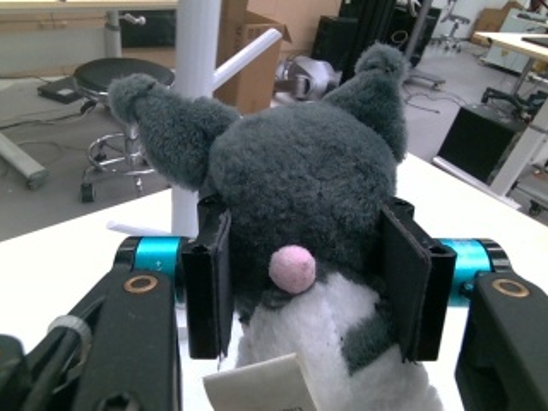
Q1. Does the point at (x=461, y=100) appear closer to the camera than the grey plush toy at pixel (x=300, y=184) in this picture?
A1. no

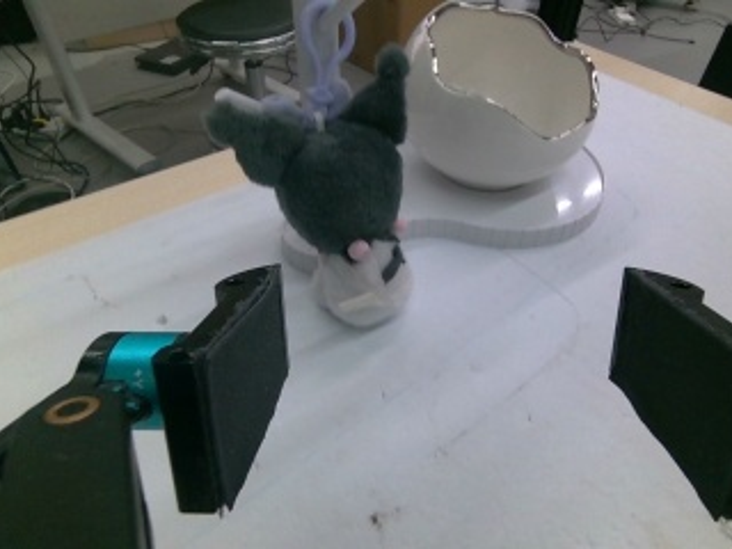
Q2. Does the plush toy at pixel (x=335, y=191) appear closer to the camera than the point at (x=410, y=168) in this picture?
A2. yes

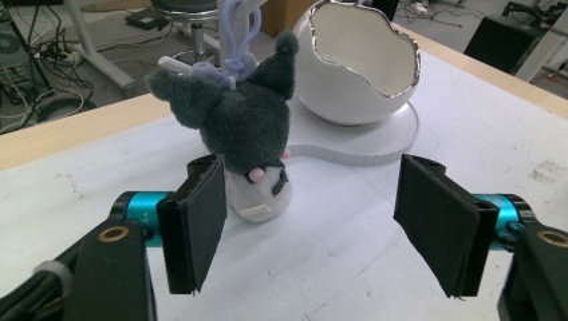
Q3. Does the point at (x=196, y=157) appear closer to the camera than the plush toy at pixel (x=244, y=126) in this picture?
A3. no

